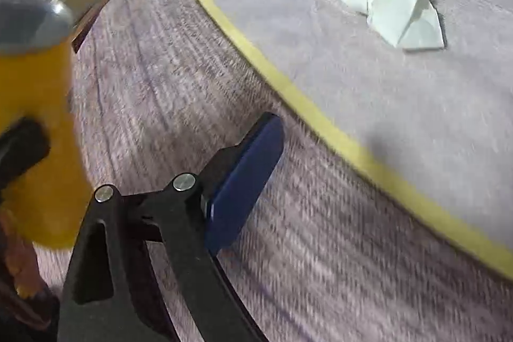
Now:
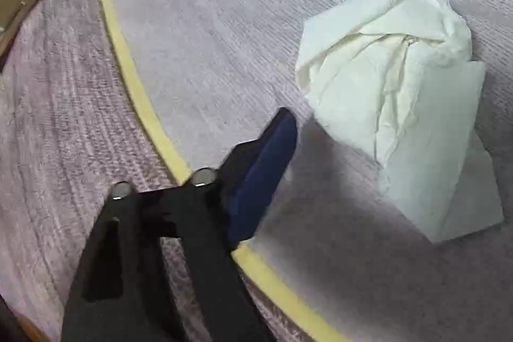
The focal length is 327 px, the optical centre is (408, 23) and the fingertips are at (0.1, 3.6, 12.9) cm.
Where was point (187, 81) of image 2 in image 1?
[256, 5]
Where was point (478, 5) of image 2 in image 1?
out of view
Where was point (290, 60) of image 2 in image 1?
out of view
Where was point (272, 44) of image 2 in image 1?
out of view
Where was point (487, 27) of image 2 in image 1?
out of view
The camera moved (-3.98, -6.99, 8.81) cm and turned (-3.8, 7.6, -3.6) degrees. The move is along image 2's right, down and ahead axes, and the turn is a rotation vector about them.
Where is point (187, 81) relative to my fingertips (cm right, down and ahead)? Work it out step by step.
Same point in image 1: (256, 5)
Lens distortion: too large to triangulate
Depth ≈ 13.8 cm
Right of the camera ≈ -11.4 cm
Down from the camera ≈ 3.0 cm
Offset = (right, down, depth) - fingertips = (-11.4, 3.0, 13.8) - (0.1, 3.6, 12.9) = (-11.5, -0.6, 0.9) cm
Between the fingers? no
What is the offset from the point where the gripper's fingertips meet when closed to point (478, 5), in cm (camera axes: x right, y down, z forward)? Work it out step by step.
Same point in image 1: out of view, so can't triangulate
Depth ≈ 15.7 cm
Right of the camera = (x - centre x) * depth / focal length = (478 - 408) * 15.7 / 327 = 3.4 cm
Down from the camera = (y - centre y) * depth / focal length = (5 - 23) * 15.7 / 327 = -0.9 cm
Offset = (right, down, depth) - fingertips = (3.4, -0.9, 15.7) - (0.1, 3.6, 12.9) = (3.3, -4.5, 2.8) cm
Between the fingers? no
